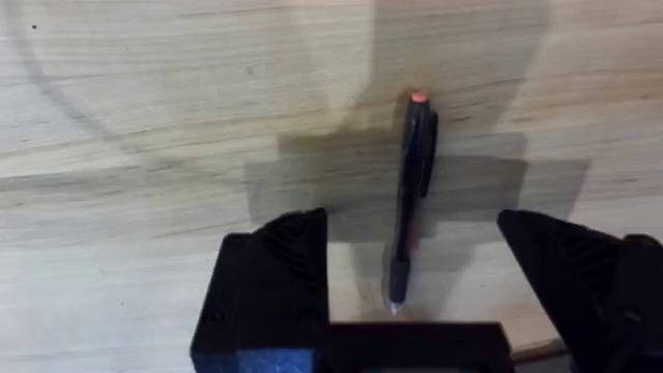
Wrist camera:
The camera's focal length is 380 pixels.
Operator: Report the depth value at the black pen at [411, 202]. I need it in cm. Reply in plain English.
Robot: The z-distance from the camera to the black pen at [411, 202] is 19.9 cm.
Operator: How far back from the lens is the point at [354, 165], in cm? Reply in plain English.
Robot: The point at [354, 165] sits 19.5 cm from the camera.
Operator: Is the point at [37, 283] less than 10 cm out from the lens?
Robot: no
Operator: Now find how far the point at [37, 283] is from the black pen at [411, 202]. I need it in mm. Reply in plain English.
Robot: As the crow flies, the black pen at [411, 202] to the point at [37, 283] is 231 mm.
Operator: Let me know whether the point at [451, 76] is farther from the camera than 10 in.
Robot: no
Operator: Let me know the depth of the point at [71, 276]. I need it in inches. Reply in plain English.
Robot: The point at [71, 276] has a depth from the camera of 9.0 in.
